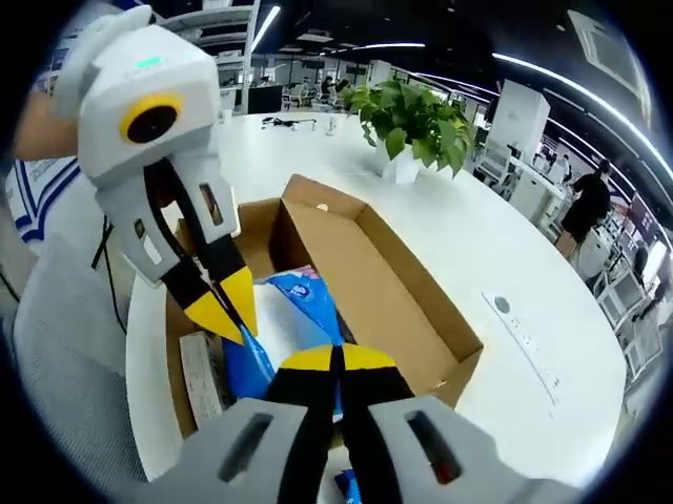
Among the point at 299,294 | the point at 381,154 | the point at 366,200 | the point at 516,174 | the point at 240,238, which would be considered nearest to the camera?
the point at 299,294

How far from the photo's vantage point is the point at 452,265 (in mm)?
383

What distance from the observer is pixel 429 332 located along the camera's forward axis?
24.8 cm

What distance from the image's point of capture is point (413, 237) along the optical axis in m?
0.426

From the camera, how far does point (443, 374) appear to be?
188mm

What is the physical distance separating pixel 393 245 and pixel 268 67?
22.132 feet

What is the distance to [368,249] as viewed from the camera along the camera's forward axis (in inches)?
13.15

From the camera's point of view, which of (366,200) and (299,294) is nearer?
(299,294)

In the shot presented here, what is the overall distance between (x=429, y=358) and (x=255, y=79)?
22.243ft

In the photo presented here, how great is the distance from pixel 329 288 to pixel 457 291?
0.838ft

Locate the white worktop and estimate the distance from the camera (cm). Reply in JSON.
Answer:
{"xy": [484, 252], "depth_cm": 42.9}

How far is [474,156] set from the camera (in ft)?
11.312

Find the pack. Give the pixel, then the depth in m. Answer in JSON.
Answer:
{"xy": [300, 315], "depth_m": 0.153}

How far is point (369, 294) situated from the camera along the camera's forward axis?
0.234 metres

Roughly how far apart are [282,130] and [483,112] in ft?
19.615

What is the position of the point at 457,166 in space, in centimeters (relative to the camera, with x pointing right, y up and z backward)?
(30.8, 21.0, -47.8)

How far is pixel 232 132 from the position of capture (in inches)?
34.47

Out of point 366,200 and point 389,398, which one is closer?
point 389,398

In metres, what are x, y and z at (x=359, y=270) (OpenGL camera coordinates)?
(0.026, -0.027, -0.265)
